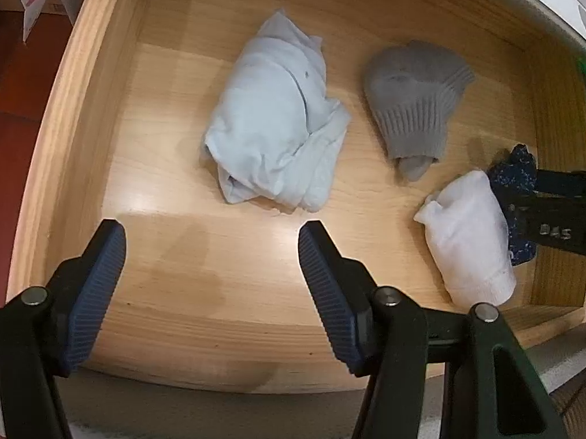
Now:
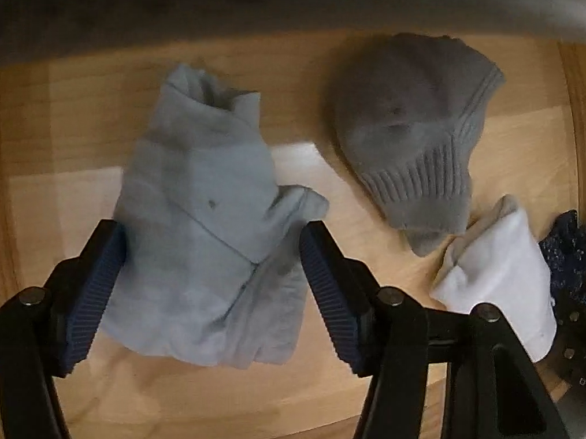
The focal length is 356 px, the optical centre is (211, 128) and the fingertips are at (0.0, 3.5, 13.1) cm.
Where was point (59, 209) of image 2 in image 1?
[175, 76]
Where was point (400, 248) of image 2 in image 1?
[395, 180]
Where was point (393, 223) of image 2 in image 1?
[393, 154]
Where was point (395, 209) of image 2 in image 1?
[395, 141]
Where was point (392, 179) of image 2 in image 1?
[395, 116]
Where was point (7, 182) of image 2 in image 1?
[141, 46]
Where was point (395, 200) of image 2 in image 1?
[395, 133]
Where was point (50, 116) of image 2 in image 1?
[186, 20]
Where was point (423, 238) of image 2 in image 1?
[413, 166]
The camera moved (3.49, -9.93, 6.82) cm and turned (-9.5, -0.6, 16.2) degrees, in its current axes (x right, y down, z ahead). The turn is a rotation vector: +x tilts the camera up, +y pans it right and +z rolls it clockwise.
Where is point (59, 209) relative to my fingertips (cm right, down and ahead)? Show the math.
Match in image 1: (175, 76)
Lens distortion: large, but it has little effect on this depth
Corrected for the turn = (175, 76) rotated by (9.5, 0.6, -16.2) degrees = (155, 27)
Disparity in y = 27 − 209 = -182 px
Pixels from centre = 27 − 128 = -101 px
Depth = (focal length × move down − pixels from centre × move ahead) ÷ disparity = (356 × (-9.93) − (-101) × 6.82) ÷ (-182) = (-3535.08 − (-688.82)) ÷ (-182) = -2846.26 ÷ (-182) = 15.6 cm
Right of the camera ≈ -7.3 cm
Down from the camera ≈ 3.9 cm
From the fingertips = (right, down, depth) − fingertips = (-7.3, 3.9, 15.6) − (0.0, 3.5, 13.1) = (-7.3, 0.4, 2.5) cm
Is that point where the fingertips would close? no
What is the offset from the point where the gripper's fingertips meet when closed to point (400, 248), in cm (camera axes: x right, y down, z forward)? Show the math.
Match in image 1: (395, 180)
Lens distortion: too large to triangulate
Estimated depth ≈ 15.7 cm
Right of the camera ≈ 9.8 cm
Down from the camera ≈ 6.1 cm
From the fingertips = (right, down, depth) − fingertips = (9.8, 6.1, 15.7) − (0.0, 3.5, 13.1) = (9.8, 2.6, 2.6) cm
Is that point where the fingertips would close? no
